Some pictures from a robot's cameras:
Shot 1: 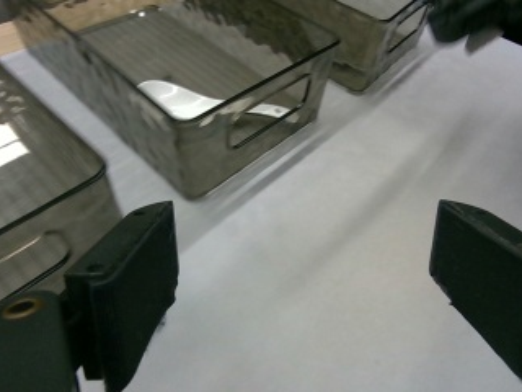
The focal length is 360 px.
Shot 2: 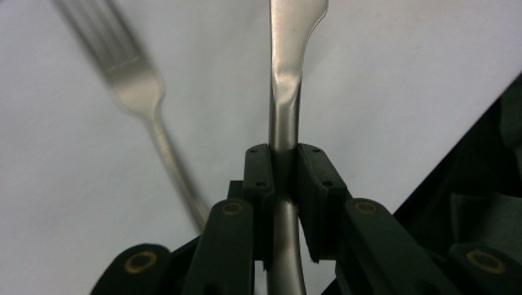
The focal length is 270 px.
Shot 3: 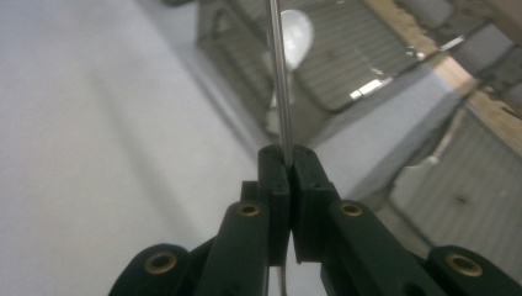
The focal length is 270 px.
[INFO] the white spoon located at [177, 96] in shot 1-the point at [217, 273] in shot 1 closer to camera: the point at [217, 273] in shot 1
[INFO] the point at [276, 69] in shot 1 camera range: 33.3 centimetres
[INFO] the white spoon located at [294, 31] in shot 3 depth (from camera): 26.6 centimetres
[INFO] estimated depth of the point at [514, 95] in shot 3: 28.6 centimetres
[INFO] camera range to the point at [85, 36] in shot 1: 37.0 centimetres
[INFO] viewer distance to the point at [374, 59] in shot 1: 32.4 centimetres
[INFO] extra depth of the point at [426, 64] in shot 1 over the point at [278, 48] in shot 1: 7.9 centimetres
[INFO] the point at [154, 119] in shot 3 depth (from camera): 21.1 centimetres
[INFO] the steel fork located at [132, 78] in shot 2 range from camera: 13.0 centimetres
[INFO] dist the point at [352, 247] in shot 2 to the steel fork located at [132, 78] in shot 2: 12.2 centimetres
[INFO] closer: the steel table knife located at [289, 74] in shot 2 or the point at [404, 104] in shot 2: the steel table knife located at [289, 74] in shot 2
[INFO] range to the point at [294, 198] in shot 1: 26.8 centimetres
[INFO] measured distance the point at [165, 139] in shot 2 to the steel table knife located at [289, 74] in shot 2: 7.5 centimetres
